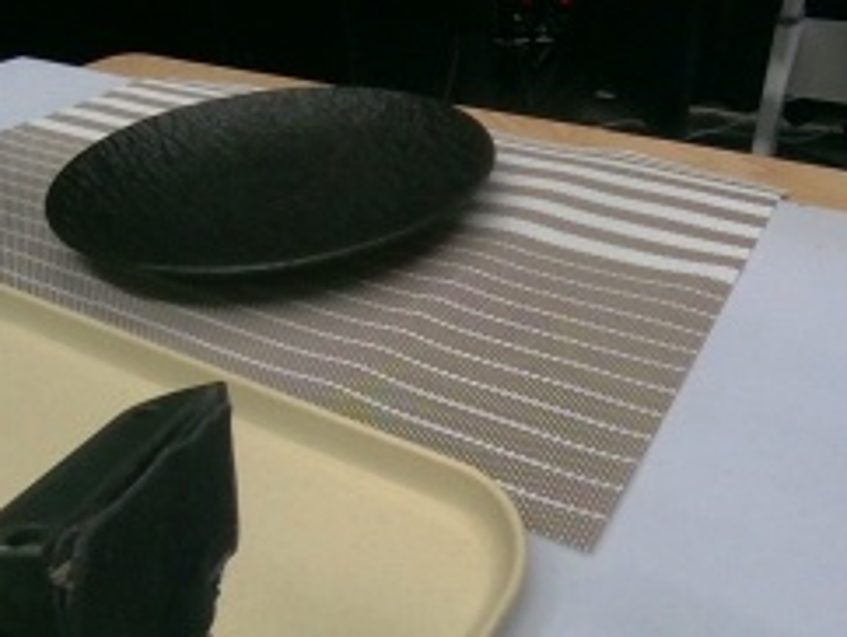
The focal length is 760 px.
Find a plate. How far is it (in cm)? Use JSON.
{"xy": [302, 176], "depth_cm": 38.2}
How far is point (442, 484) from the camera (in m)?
0.216
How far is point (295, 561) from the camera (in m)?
0.205
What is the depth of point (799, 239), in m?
0.337
